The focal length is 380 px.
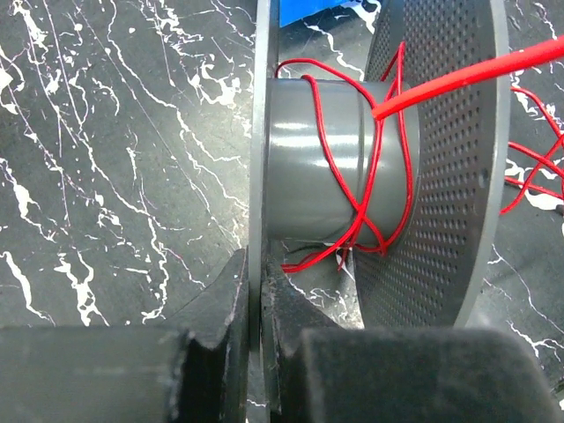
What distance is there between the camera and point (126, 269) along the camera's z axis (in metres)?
0.296

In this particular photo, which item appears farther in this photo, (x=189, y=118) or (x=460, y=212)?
(x=189, y=118)

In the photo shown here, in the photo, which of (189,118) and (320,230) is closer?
(320,230)

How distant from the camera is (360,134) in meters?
0.155

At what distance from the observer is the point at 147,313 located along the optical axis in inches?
11.48

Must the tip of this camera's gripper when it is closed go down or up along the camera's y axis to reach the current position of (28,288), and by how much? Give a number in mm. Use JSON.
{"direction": "down", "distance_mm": 44}

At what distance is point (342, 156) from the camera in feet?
0.511

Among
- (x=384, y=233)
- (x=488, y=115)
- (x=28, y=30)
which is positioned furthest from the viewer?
(x=28, y=30)

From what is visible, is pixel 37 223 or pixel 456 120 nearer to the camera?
pixel 456 120

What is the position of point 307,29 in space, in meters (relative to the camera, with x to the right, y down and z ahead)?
(0.020, -0.148, 0.311)

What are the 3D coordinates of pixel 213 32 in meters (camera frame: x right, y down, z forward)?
(-0.057, -0.149, 0.314)

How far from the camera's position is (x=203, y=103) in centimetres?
30.8

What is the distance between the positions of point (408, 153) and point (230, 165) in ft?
0.576

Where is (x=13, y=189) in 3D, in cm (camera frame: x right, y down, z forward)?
(-22.6, -1.9, 30.7)

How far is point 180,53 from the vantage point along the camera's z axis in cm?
31.3

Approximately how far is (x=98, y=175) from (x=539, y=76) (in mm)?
356

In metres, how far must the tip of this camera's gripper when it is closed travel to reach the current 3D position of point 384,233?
0.060

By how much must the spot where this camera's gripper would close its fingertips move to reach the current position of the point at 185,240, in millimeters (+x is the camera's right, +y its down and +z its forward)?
(-65, 3, 148)

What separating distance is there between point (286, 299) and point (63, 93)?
312 mm

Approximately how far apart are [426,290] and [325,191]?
0.054 m

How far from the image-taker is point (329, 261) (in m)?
0.291

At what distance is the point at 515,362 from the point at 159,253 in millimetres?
289

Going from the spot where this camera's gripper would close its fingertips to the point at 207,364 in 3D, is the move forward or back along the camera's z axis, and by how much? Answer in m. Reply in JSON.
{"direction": "back", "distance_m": 0.106}

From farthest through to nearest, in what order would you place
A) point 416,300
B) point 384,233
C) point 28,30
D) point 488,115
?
point 28,30 → point 384,233 → point 416,300 → point 488,115

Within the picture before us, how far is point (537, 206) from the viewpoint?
29.0 centimetres

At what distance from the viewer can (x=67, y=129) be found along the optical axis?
310 mm
